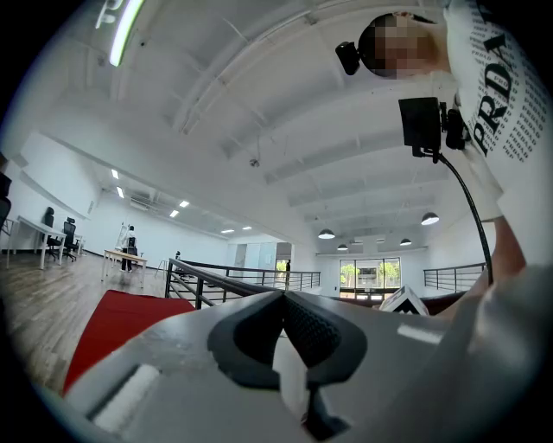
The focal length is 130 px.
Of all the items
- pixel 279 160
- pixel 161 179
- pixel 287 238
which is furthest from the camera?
pixel 287 238

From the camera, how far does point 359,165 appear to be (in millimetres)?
2726

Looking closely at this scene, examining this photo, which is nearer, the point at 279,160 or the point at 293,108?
the point at 293,108

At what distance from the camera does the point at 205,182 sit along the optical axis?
2315 mm

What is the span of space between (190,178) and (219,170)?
2.257 ft

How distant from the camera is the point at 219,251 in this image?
6.115 meters

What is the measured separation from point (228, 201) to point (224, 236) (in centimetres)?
411.7

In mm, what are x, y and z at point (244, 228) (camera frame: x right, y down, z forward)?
(-1507, 180, 5790)

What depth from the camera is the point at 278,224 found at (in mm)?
4140

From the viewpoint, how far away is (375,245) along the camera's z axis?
465.0 centimetres

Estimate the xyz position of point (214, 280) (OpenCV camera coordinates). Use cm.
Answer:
(-41.0, 36.0, 75.8)

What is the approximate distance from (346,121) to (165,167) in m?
3.213

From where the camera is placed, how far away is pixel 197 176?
2182 millimetres

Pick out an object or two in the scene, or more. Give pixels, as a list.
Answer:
- shirt (500, 104)

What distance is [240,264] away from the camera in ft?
18.989

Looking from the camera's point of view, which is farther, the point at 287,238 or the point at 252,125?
the point at 287,238

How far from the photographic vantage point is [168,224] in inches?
185.63

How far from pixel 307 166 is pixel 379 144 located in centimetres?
167.6
